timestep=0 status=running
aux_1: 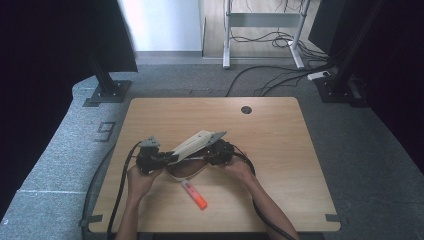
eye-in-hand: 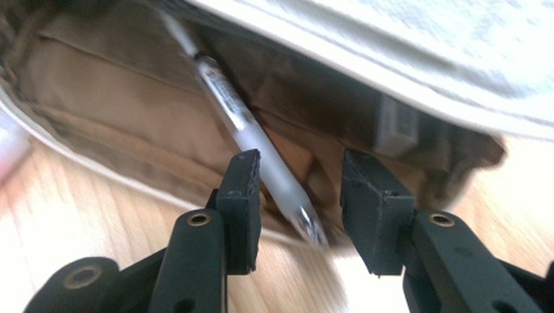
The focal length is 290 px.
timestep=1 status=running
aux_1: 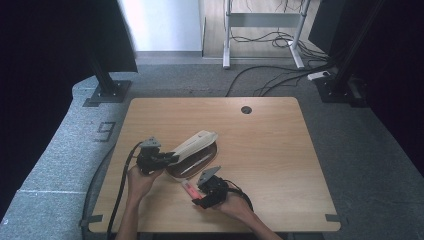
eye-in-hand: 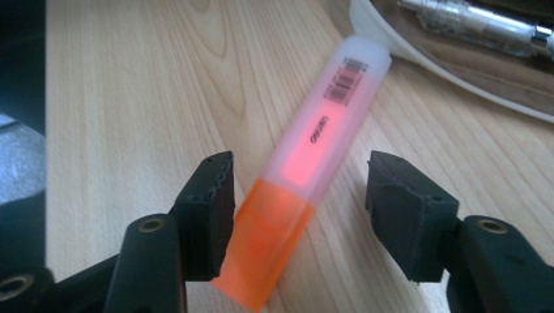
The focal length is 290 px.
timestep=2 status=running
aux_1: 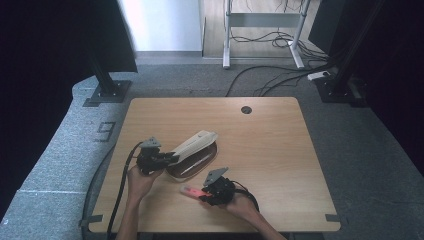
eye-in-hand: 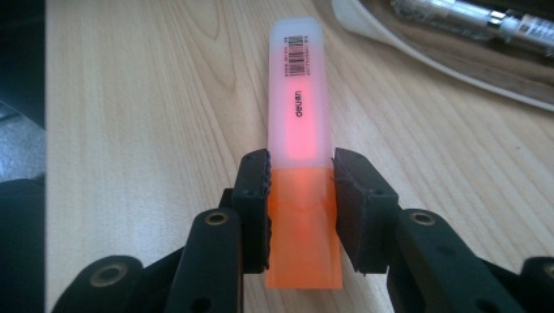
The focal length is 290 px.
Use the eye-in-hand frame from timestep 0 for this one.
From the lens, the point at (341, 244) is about 119 mm away.
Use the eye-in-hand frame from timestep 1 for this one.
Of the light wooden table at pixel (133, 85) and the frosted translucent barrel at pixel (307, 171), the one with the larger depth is the light wooden table.
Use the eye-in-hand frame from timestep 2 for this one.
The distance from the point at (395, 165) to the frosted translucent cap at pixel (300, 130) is 54 mm.
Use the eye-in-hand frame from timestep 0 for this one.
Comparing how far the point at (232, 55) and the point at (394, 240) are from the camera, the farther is the point at (232, 55).
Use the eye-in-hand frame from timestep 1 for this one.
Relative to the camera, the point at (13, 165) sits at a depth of 980 mm.
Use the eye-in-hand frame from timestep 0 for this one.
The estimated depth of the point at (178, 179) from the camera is 119 mm.
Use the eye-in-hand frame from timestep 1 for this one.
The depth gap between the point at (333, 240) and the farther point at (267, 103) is 28 mm.
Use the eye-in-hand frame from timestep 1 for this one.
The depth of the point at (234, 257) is 96 mm.
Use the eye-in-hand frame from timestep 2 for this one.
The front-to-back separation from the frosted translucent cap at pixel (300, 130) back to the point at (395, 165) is 29 mm.
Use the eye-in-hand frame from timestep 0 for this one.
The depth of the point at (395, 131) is 116 mm.
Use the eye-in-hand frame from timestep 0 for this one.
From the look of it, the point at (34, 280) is 107 mm from the camera.
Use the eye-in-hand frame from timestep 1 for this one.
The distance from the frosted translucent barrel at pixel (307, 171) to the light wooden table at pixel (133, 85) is 109 mm.
